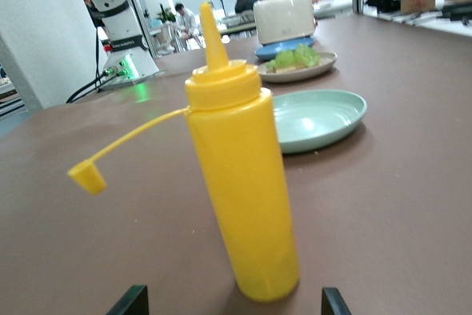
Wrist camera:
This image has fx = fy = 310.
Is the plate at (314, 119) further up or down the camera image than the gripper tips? In the camera image, the plate at (314, 119) appears further up.
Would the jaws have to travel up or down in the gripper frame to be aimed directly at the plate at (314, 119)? Shift up.
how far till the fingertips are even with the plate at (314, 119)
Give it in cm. 30.9 cm more.
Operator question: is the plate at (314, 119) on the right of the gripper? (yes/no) Yes.
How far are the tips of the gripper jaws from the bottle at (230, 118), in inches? About 3.6 in straight-line.
